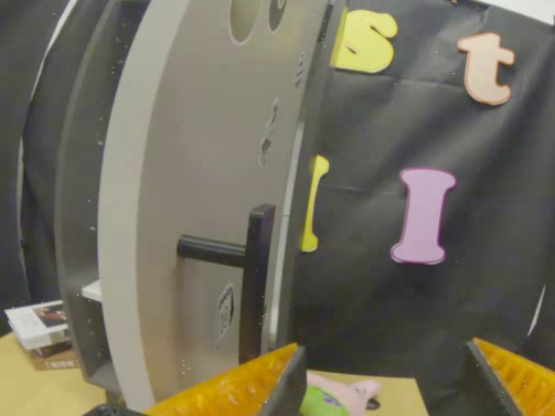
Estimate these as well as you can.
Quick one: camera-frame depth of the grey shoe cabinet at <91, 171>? Close to 22.3 in.
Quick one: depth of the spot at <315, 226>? Close to 39.9 in.
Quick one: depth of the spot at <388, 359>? Close to 39.2 in.
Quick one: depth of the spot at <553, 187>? Close to 32.2 in.
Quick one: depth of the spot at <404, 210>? Close to 37.4 in.
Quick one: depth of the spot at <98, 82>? Close to 20.4 in.
